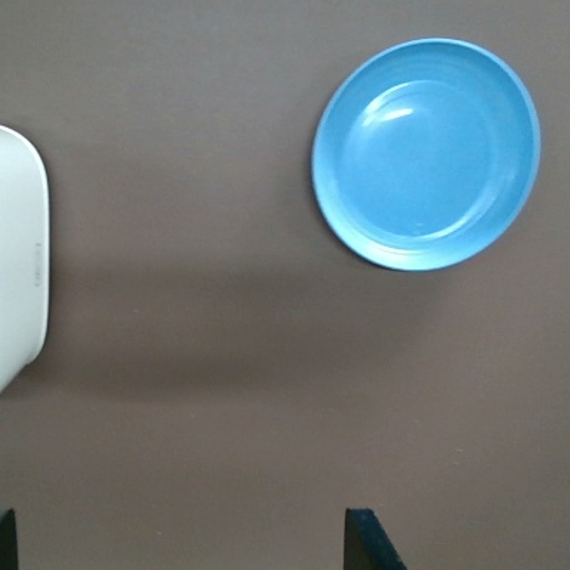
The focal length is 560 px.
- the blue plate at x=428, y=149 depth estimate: 504 millimetres
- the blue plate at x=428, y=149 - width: 200 millimetres
